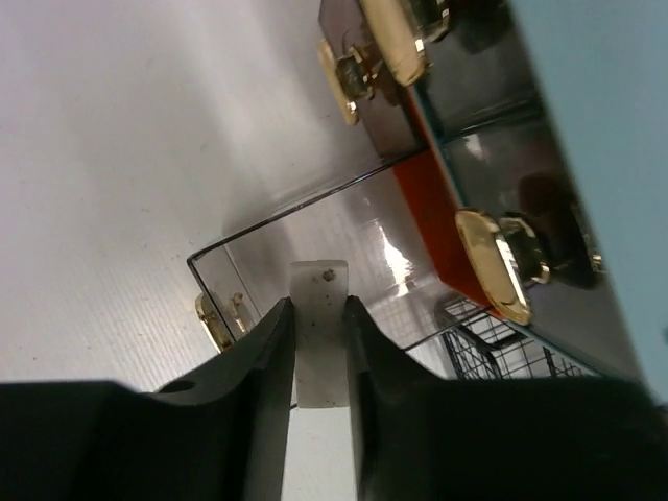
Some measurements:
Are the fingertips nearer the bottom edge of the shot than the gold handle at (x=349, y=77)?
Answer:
Yes
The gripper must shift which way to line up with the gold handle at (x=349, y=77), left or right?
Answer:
Right
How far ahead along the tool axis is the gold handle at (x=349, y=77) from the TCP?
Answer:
90 mm
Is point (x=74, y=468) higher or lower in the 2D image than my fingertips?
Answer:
Lower
